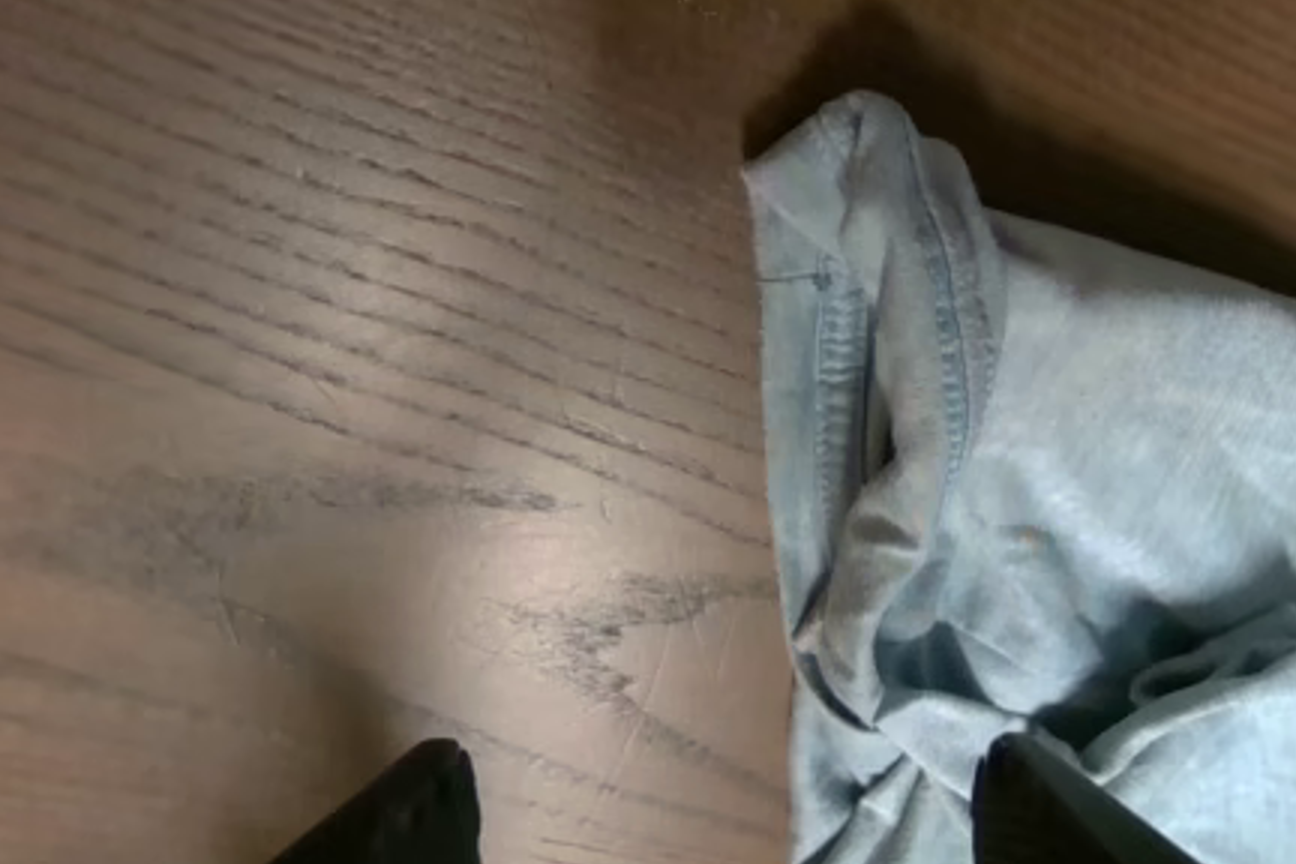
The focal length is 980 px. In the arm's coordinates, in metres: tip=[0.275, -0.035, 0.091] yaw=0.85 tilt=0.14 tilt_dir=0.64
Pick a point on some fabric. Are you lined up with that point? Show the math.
Fabric: pixel (1189, 535)
Where the gripper would land: (650, 364)
Offset right in the image ≈ 0.112 m
Offset up in the image ≈ -0.038 m
Image right, in the arm's axes = (cos(yaw), sin(yaw)) = (cos(0.85), sin(0.85)) = (0.660, 0.751)
Image up, in the arm's axes = (-sin(yaw), cos(yaw)) = (-0.751, 0.660)
Move = offset right × image right + offset up × image up = 0.112 × (0.660, 0.751) + (-0.038) × (-0.751, 0.660) = (0.102, 0.059) m
Goal = tip + move = (0.275, -0.035) + (0.102, 0.059) = (0.377, 0.024) m
Distance to move = √(0.102² + 0.059²) = 0.118 m
Lined up (within 0.02 m)? 0.118 ≥ 0.02, so no
